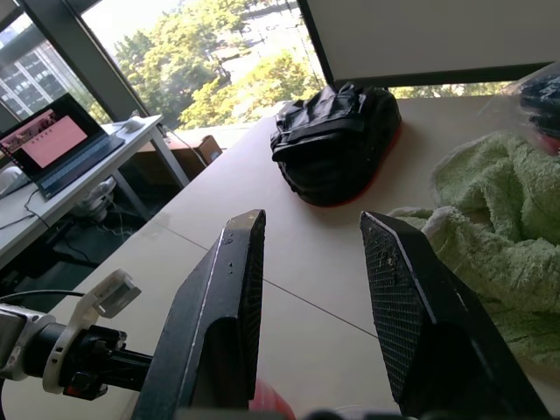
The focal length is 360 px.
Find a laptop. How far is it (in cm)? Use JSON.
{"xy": [59, 143], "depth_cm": 107.9}
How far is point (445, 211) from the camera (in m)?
0.285
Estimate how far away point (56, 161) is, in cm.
108.4
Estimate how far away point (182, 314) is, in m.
0.065
